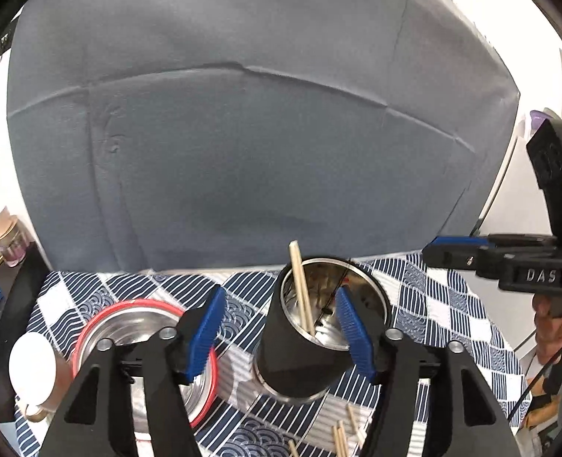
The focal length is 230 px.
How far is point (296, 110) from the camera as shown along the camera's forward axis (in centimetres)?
25.5

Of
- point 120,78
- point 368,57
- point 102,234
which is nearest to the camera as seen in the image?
point 120,78

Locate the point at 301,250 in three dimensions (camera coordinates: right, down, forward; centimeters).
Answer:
(3.8, 4.0, 41.4)

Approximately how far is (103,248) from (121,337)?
15.7cm

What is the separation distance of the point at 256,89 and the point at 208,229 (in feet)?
0.681

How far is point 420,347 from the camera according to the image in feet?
0.211

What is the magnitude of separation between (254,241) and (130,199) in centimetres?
20.6

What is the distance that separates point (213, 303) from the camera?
3.93 inches

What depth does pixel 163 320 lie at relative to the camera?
239mm

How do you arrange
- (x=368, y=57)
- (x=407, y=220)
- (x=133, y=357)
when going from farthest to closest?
(x=407, y=220) → (x=368, y=57) → (x=133, y=357)

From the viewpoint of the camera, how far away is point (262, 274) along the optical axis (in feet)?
1.326

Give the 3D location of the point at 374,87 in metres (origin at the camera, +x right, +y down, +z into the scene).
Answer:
(0.130, -0.197, 0.256)

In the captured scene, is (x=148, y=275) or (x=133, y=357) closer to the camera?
(x=133, y=357)

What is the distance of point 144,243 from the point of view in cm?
31.0

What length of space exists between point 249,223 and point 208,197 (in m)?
0.078

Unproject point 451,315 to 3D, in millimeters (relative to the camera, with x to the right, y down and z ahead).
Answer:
(388, 195, 384)

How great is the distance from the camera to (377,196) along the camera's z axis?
382mm

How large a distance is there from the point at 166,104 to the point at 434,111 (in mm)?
418

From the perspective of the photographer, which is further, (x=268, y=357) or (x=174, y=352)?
(x=268, y=357)

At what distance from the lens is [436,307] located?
0.399m

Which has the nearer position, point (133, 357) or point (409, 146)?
point (133, 357)

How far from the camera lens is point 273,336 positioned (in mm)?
184

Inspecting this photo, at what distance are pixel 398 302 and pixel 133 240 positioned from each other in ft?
1.628
